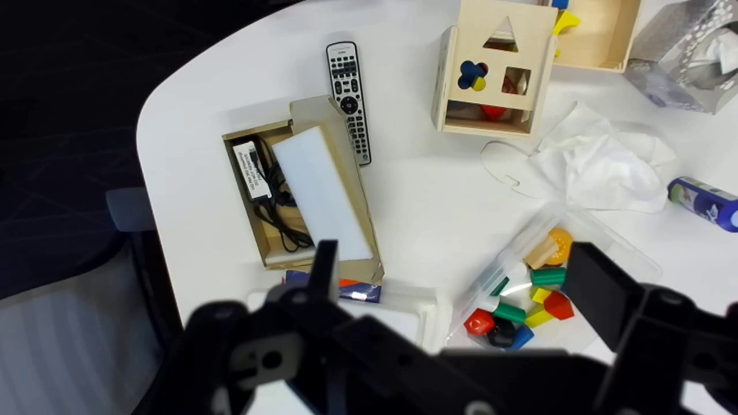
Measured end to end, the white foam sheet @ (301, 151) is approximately 9.2 inches.
